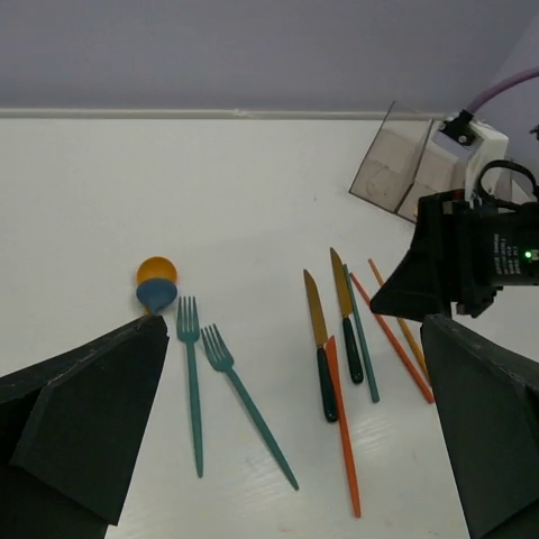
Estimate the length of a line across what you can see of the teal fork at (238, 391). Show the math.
Real size ≈ 17.7 cm
Opposite edges: (204, 329), (293, 488)
Size in pixels = √((293 - 204)² + (488 - 329)²) = 182 px
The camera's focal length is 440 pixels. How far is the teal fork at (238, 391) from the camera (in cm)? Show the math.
Distance from the camera = focal length × real size / size in pixels = 440 × 17.7 / 182 = 42.8 cm
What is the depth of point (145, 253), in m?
0.501
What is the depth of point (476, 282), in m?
0.330
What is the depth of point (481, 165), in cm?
31.9
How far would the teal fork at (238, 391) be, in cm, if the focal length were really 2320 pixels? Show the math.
Distance from the camera = focal length × real size / size in pixels = 2320 × 17.7 / 182 = 225.6 cm
